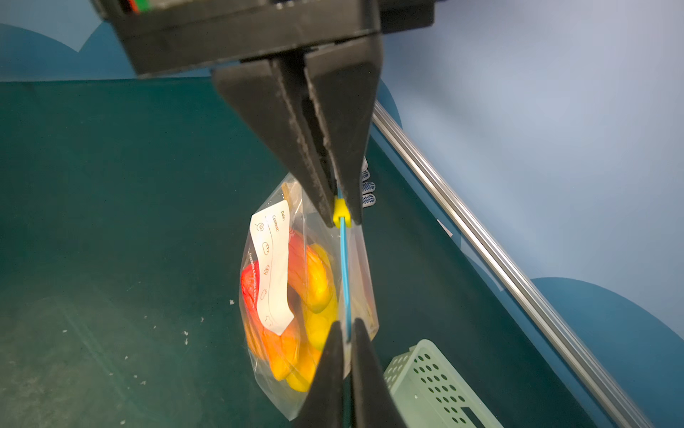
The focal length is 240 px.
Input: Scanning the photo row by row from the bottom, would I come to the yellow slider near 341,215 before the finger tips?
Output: No.
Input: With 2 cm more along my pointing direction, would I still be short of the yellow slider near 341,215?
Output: Yes.
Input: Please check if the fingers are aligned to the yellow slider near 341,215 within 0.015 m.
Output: No.
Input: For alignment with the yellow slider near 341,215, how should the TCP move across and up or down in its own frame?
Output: Left 0.1 cm / up 3.0 cm.
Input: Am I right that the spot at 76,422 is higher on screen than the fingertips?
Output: No.
